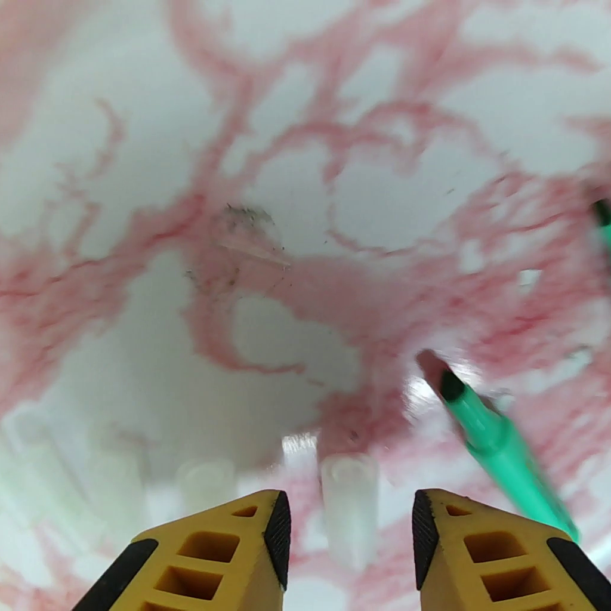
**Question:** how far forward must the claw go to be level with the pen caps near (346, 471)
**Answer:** Approximately 0.5 in.

